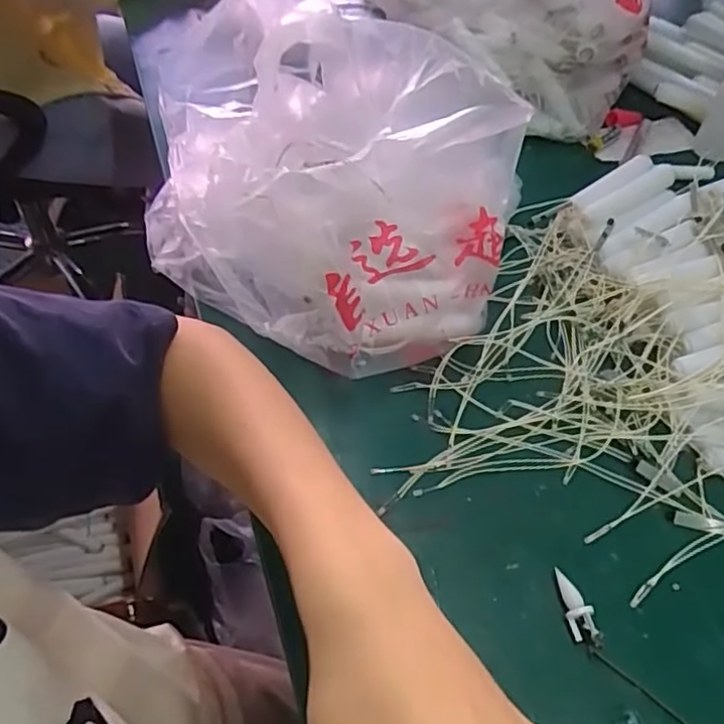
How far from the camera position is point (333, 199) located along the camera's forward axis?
0.39 metres

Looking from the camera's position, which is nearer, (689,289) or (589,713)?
(589,713)

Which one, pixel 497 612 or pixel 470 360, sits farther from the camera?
pixel 470 360

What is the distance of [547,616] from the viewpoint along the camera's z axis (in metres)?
0.36

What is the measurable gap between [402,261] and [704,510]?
249mm

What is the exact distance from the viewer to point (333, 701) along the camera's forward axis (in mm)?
203

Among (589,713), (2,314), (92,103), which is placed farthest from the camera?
(92,103)

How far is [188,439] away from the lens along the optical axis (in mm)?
333

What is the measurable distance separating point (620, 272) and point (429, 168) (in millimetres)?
198

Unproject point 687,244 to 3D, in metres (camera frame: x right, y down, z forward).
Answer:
(0.251, -0.091, 0.483)

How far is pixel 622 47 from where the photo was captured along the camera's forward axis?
2.058 ft

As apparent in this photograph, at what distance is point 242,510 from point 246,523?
1.48 inches

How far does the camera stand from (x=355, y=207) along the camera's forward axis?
1.294ft

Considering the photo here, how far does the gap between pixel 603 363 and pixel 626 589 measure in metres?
0.16

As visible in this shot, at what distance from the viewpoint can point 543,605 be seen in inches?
14.15

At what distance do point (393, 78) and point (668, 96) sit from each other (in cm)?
39.6

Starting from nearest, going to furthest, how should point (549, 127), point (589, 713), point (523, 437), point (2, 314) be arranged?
point (2, 314) → point (589, 713) → point (523, 437) → point (549, 127)

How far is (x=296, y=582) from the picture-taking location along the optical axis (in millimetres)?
227

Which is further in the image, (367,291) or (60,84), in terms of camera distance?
(60,84)

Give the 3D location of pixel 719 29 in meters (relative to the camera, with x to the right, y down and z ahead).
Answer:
(0.448, -0.417, 0.777)

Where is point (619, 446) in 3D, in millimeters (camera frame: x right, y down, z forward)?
(170, 56, 418)

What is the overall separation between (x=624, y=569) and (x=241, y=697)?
0.37 meters

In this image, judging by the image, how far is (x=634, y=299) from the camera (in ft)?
1.51
